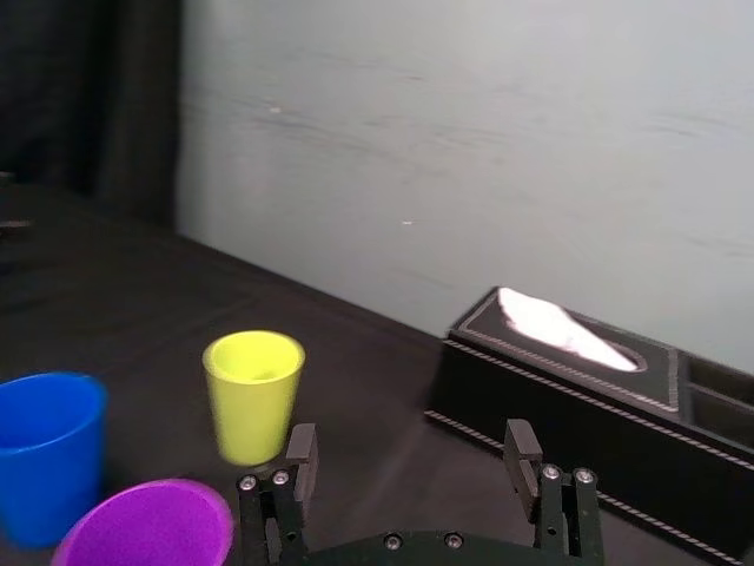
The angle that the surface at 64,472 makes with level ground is 82 deg.
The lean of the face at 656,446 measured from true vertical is 1 deg.
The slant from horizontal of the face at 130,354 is 0 deg.
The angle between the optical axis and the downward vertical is 66 deg.
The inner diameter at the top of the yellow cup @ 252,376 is 0.057 m.
